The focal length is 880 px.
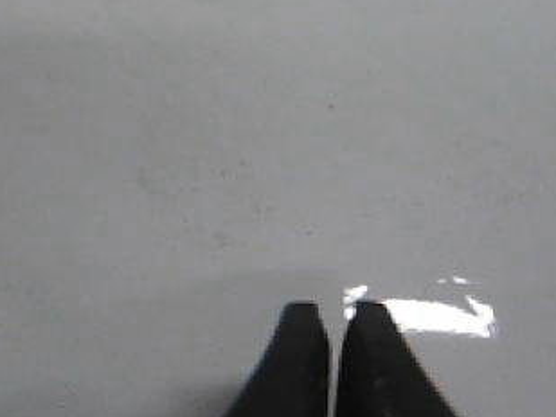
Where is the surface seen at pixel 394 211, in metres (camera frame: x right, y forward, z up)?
(0.021, 0.158, -0.001)

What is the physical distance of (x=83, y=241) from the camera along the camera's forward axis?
0.159m

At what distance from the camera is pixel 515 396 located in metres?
0.158

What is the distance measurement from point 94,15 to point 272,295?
59mm

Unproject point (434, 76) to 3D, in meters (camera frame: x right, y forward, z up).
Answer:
(0.028, 0.158, 0.024)

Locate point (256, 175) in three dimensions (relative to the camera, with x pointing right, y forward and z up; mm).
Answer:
(-4, 158, 6)

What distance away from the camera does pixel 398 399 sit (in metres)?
0.089

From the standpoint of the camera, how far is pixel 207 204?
0.520ft

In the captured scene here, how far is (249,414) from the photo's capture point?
87 mm

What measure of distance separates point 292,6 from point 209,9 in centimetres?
1.5

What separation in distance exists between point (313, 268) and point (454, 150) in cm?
3.3

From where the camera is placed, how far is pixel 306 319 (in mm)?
108

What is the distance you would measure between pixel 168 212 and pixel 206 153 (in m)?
0.012

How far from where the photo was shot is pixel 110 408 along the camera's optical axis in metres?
0.159

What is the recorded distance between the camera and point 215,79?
158mm

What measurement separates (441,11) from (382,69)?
0.015 metres

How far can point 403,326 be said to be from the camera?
0.158 metres

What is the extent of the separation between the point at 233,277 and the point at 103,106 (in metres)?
0.038
